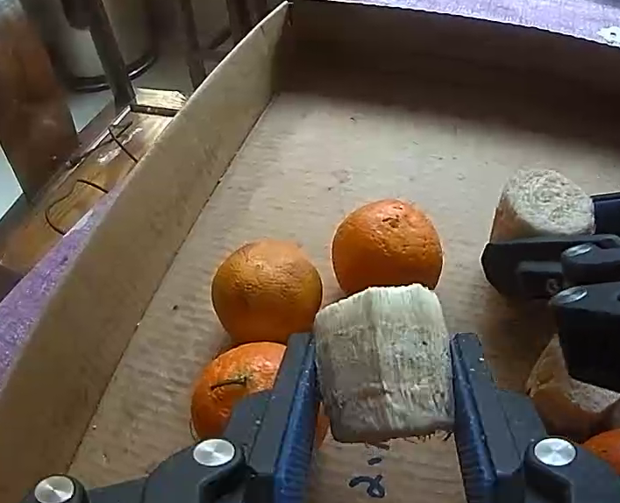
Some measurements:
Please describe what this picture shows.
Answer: The picture shows a robotic gripper holding a pale, fibrous, roughly cylindrical chunk above a shallow cardboard box that contains orange fruits, while a second black gripper at the right is beside another similar pale chunk.
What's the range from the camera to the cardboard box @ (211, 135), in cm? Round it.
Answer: Approx. 22 centimetres
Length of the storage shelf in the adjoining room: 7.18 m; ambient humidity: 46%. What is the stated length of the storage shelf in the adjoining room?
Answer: 7.18 m
